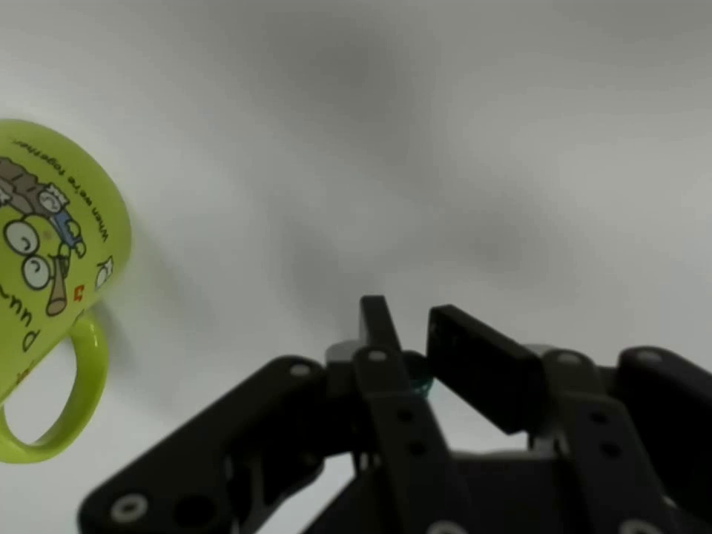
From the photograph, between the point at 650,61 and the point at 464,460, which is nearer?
the point at 464,460

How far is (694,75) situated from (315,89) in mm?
116

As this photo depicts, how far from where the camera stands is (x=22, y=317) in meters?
0.168

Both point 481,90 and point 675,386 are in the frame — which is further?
point 481,90

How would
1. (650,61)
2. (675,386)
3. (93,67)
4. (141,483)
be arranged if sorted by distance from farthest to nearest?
1. (93,67)
2. (650,61)
3. (675,386)
4. (141,483)

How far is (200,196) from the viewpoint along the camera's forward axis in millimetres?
216

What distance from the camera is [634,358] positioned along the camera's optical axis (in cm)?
12.6

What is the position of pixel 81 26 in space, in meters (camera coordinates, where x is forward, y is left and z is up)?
(0.186, 0.097, 0.085)

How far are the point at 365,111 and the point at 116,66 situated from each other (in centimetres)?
9.2

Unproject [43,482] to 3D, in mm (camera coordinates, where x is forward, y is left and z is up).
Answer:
(340, 204, -141)

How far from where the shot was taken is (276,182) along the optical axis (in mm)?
208

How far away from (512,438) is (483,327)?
42 mm

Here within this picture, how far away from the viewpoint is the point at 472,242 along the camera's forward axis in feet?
0.688

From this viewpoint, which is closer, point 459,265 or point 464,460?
point 464,460

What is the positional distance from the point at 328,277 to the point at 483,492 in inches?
5.73

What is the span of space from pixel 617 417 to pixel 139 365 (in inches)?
9.26

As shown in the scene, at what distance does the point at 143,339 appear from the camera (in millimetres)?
262

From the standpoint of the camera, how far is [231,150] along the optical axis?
204 mm

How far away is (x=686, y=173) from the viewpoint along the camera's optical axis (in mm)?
186

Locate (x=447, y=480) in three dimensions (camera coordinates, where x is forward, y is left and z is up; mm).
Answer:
(81, -13, -31)

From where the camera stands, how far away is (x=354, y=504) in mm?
86

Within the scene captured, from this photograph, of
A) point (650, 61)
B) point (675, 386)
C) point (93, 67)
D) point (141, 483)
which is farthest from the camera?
point (93, 67)

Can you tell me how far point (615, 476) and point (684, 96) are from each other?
0.138m
